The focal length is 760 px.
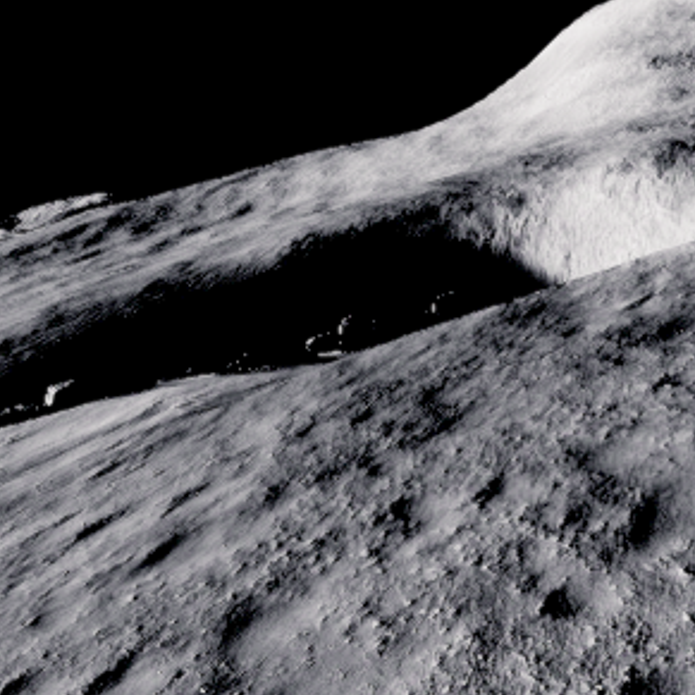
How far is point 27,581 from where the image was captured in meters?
10.0

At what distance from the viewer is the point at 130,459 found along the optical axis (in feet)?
45.5

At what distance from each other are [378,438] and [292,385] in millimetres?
4695

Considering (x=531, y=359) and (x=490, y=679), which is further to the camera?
(x=531, y=359)

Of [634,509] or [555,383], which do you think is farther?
[555,383]

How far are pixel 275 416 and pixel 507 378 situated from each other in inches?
168

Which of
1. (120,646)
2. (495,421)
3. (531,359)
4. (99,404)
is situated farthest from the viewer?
(99,404)

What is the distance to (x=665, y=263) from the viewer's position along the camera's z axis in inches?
654

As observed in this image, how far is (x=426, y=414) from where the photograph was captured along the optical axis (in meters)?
11.4

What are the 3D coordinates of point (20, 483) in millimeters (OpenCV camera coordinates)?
(-5700, 2461, 14483)

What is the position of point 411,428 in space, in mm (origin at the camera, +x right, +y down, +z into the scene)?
(991, 1203, 11046)

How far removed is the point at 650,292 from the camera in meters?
14.2

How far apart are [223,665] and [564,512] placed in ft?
11.4

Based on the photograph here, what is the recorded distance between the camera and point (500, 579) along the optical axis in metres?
6.66

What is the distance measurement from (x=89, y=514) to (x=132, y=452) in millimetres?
2569

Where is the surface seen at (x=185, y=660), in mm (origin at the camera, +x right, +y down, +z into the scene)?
(-1413, 2838, 7108)

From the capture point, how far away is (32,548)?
36.5 ft

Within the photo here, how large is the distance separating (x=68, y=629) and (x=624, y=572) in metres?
5.79

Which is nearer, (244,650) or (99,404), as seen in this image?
(244,650)

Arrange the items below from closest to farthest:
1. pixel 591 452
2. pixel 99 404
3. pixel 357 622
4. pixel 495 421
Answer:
pixel 357 622
pixel 591 452
pixel 495 421
pixel 99 404

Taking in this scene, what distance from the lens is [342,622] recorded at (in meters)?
6.85

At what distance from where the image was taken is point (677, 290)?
1383cm

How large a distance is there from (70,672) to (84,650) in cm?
32
